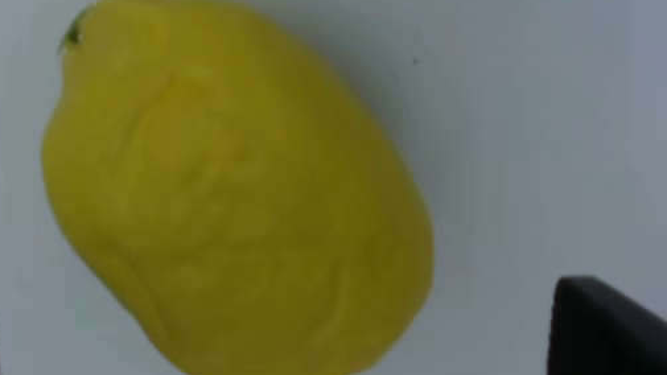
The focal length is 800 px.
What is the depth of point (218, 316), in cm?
14.7
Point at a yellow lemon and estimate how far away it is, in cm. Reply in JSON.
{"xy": [233, 200], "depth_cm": 14.4}
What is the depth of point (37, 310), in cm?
20.9
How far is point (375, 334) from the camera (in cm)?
15.6
